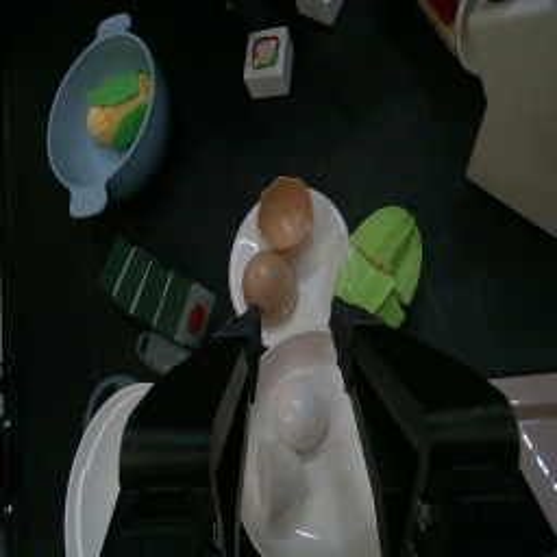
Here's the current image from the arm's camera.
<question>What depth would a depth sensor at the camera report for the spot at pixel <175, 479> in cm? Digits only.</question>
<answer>7.0</answer>
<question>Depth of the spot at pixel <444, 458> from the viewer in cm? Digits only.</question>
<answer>7.0</answer>
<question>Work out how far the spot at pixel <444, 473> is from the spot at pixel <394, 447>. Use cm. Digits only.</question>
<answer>3.8</answer>
